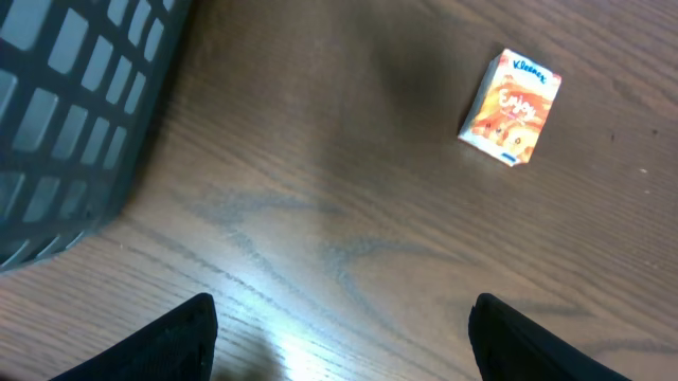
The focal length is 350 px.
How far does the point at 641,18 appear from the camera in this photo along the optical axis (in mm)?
295

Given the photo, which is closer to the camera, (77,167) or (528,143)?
(77,167)

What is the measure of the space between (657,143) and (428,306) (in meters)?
0.238

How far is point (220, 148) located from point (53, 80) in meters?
0.124

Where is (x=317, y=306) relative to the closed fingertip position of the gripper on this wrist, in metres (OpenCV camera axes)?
(-0.018, 0.053, 0.163)

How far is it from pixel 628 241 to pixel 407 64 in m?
0.232

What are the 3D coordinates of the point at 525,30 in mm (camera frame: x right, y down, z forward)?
(155, -136, 287)

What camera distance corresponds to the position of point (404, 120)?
10.80 inches

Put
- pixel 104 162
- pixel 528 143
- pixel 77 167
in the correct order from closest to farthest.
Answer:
pixel 77 167
pixel 104 162
pixel 528 143

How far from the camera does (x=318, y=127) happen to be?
26.9 centimetres

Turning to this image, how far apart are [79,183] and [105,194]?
31 mm

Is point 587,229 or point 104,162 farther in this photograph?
point 587,229

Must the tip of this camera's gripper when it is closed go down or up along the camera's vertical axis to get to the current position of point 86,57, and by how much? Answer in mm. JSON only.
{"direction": "up", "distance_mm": 96}

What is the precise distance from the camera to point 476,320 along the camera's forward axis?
9.2 centimetres

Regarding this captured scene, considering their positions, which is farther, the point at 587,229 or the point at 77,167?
the point at 587,229

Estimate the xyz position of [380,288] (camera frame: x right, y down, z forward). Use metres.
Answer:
(0.030, 0.074, 0.263)

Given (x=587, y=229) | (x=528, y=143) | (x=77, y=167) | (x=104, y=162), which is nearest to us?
(x=77, y=167)

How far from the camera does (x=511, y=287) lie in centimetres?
26.9

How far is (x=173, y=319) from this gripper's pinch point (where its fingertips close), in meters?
0.042

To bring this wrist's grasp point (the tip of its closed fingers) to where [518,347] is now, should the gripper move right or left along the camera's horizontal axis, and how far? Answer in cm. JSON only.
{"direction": "right", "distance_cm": 3.7}

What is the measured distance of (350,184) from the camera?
0.267 meters

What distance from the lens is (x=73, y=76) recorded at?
0.503ft

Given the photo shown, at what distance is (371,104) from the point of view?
27.4 cm

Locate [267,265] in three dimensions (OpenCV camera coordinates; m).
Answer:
(-0.056, 0.056, 0.259)

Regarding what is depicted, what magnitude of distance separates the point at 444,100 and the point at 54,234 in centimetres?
27.1

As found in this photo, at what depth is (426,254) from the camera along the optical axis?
0.876ft

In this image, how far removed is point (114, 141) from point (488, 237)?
269mm
